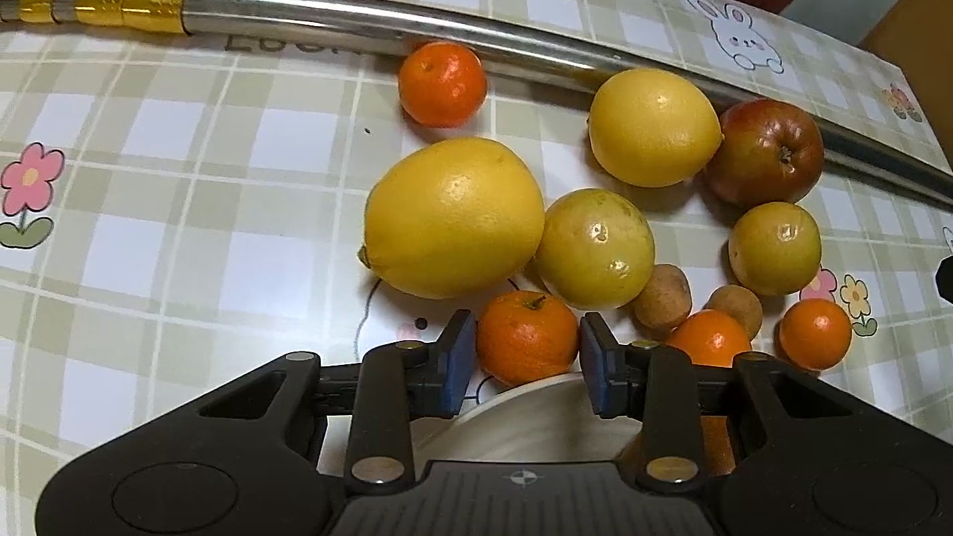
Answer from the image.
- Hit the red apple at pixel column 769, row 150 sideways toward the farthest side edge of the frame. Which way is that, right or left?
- Left
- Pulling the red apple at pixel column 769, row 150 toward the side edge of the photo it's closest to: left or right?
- Right
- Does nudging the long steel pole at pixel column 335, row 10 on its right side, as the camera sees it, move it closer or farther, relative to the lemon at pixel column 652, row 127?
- Farther
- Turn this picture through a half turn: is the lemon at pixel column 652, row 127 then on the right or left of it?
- Left
